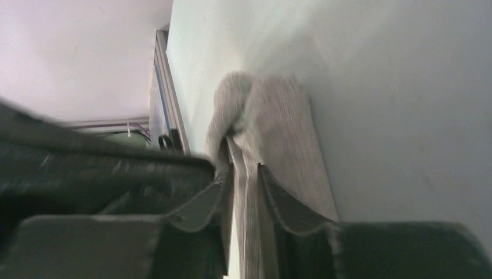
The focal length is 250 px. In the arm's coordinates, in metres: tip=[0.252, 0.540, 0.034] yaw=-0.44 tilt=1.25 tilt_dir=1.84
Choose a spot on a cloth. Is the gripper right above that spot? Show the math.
Cloth: pixel (260, 132)
Where the gripper would land: (271, 165)
Offset right in the picture ~ 0.030 m (as if seen from straight overhead; perspective puts the point's pixel left of the landing spot)
Offset up in the picture ~ 0.024 m
Picture right, in the arm's axes = (cos(yaw), sin(yaw)) = (cos(-0.44), sin(-0.44)) = (0.905, -0.426)
Picture up, in the arm's axes = (-sin(yaw), cos(yaw)) = (0.426, 0.905)
Move = offset right * picture right + offset up * picture up = 0.030 * (0.905, -0.426) + 0.024 * (0.426, 0.905) = (0.037, 0.009) m
Target = tip + move = (0.252, 0.540) + (0.037, 0.009) = (0.289, 0.549) m
Length of the move = sqrt(0.037**2 + 0.009**2) = 0.038 m
Lined up (within 0.02 m)? 0.038 >= 0.02, so no
